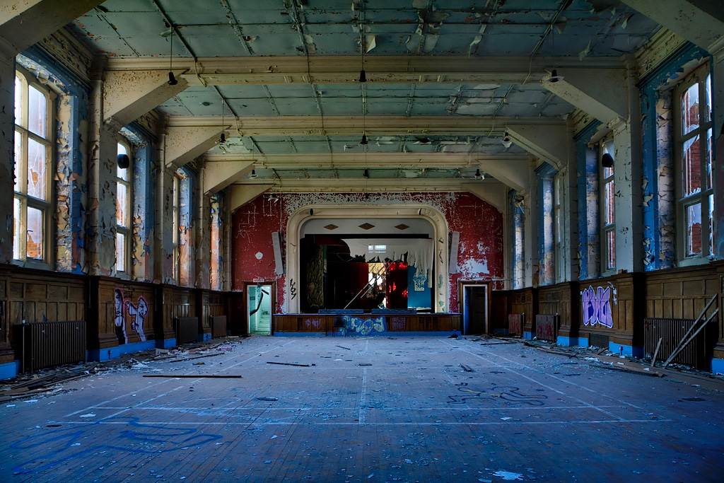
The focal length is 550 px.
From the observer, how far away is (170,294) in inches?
543

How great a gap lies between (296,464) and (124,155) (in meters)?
10.2

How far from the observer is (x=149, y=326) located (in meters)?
12.7

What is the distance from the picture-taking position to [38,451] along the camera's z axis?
153 inches

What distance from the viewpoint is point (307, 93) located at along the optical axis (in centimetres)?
1216

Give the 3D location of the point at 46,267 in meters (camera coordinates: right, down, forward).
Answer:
(-5.17, 0.43, 9.06)

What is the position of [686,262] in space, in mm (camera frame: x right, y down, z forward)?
(5338, 349, 9117)

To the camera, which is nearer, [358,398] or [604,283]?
[358,398]

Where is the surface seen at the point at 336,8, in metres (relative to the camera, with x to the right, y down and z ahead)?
(-0.39, -3.57, 8.51)

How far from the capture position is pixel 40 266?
8.92 m

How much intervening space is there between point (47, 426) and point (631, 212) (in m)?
9.52

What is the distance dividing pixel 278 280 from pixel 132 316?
29.9ft

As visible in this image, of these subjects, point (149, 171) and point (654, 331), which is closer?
point (654, 331)

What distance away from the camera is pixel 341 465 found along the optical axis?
3.55 metres

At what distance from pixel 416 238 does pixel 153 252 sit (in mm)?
12799

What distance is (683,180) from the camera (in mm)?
9352

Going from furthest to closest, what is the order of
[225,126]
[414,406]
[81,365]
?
[225,126] → [81,365] → [414,406]

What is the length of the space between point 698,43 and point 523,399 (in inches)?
221

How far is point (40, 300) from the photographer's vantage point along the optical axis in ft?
27.9

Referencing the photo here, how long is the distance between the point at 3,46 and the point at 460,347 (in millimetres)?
11026

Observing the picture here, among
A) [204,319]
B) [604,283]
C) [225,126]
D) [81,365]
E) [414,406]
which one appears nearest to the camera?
[414,406]

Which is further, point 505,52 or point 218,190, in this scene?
point 218,190

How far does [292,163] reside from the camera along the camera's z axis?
1759 cm
